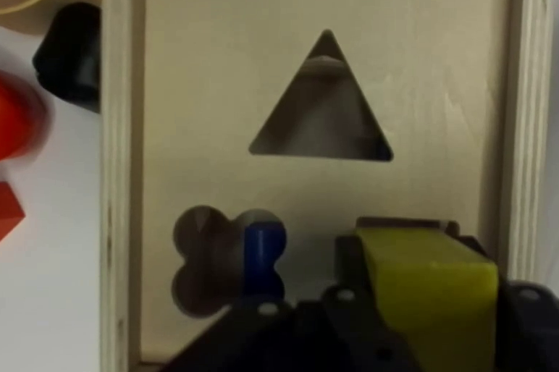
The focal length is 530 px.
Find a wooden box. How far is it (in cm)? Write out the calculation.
Location: (211, 39)
Edge pixels: (102, 186), (538, 192)
Span in the image = sqrt((538 - 102)**2 + (192 - 186)**2) = 436 px
Physical span ~ 14.2 cm
Depth = focal length * physical span / span in the image = 530 * 14.2 / 436 = 17.3 cm
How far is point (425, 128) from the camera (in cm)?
17.7
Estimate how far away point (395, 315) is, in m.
0.134
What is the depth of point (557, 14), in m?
0.298
